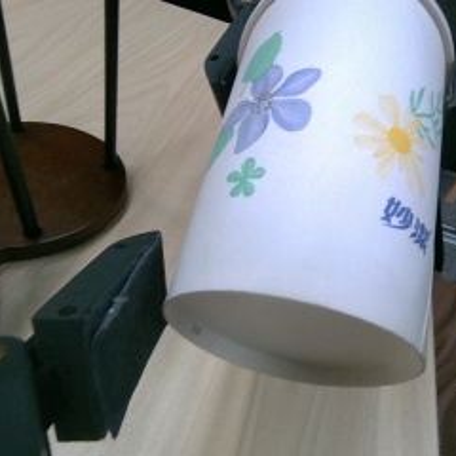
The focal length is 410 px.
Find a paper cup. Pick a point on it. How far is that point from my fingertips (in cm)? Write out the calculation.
Where the fingertips would meet: at (317, 251), depth: about 11.2 cm
Paper cup: at (301, 293), depth: about 6.9 cm
Ahead = object depth - fingertip depth = 6.9 - 11.2 = -4.3 cm
Right of the fingertips: about -0.7 cm
Down from the fingertips: about 0.4 cm
Straight-line distance = sqrt(ahead^2 + right^2 + down^2) = sqrt((-4.3)^2 + (-0.7)^2 + 0.4^2) = 4.4 cm
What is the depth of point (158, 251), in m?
0.093
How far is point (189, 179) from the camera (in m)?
0.273
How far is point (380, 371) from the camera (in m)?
0.090
